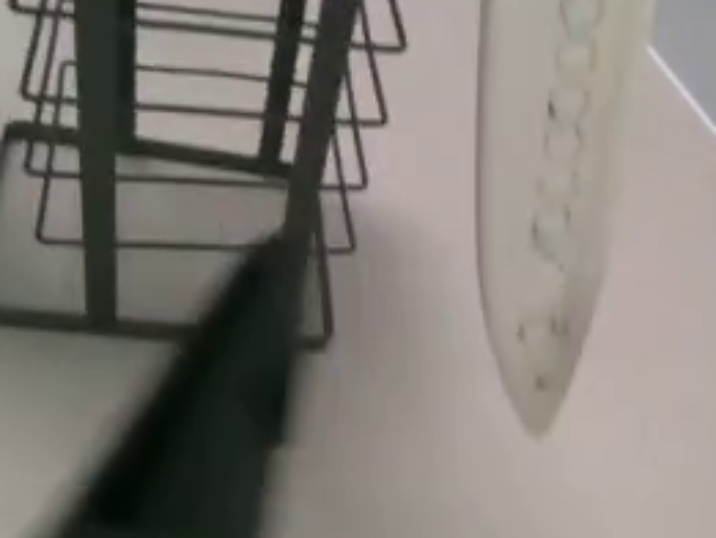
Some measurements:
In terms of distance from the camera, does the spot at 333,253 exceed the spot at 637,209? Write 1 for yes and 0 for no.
0
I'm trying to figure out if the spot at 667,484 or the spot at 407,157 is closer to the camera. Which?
the spot at 667,484
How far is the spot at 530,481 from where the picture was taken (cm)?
36.5 centimetres
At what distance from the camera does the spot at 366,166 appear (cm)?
46.0 centimetres
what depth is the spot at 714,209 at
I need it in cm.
51.9 centimetres
